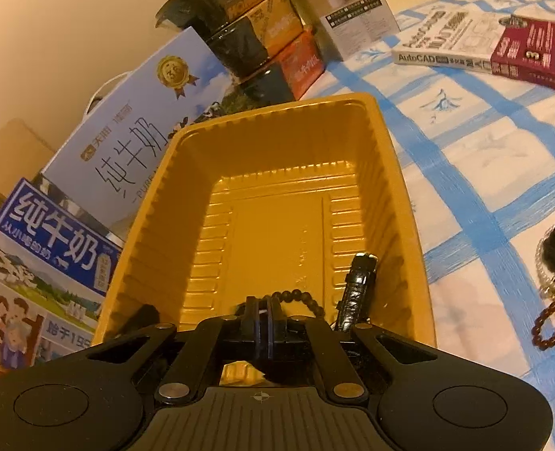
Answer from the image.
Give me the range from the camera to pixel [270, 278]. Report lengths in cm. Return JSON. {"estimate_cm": 24.1}
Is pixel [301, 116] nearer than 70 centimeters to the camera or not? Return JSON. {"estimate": true}
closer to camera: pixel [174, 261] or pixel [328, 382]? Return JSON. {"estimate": "pixel [328, 382]"}
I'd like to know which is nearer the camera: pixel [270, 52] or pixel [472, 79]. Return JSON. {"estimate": "pixel [472, 79]"}
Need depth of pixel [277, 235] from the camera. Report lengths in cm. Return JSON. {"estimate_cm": 26.5}
